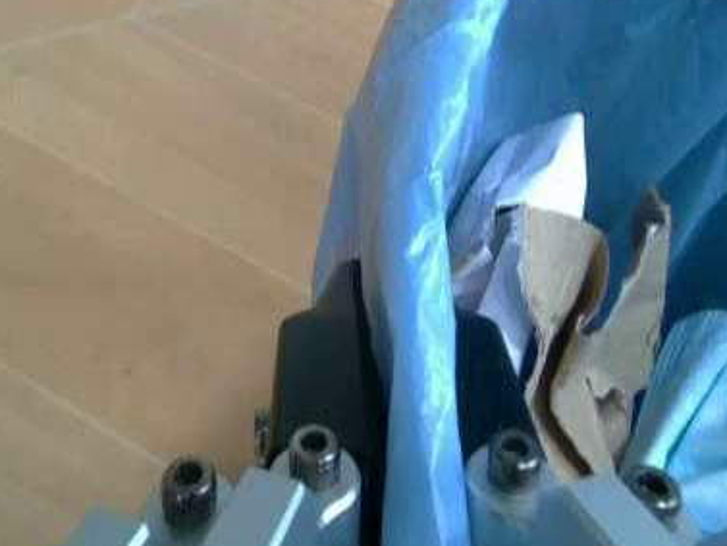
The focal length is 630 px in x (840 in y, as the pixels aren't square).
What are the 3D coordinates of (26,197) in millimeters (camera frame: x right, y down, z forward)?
(-276, -46, 495)

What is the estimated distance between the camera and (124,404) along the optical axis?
1.428 feet

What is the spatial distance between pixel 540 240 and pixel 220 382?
353 mm

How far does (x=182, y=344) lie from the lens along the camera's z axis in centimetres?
46.2

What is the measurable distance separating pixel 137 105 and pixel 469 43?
1.682 feet

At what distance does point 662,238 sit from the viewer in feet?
0.576

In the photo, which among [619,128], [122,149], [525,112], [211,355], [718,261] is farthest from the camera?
[122,149]

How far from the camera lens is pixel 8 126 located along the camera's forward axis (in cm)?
52.2

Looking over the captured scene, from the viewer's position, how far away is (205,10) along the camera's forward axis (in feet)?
2.030

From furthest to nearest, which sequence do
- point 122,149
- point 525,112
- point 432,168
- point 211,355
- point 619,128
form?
point 122,149 > point 211,355 > point 619,128 > point 525,112 > point 432,168

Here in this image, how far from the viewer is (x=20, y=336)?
444 mm

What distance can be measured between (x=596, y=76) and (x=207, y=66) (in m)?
0.480

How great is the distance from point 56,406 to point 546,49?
394mm

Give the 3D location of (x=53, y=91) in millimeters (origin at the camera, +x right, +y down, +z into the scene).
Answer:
(-278, -121, 546)

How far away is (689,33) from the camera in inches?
6.55

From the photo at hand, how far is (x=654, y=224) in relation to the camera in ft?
0.580

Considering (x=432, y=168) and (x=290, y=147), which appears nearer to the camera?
(x=432, y=168)

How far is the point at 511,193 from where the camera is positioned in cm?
14.3

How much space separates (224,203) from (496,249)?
0.413 m

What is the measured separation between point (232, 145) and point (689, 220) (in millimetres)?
421

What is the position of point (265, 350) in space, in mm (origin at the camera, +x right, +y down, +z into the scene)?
(-75, 44, 471)

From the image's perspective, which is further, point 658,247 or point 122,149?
point 122,149

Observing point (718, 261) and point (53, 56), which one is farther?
point (53, 56)
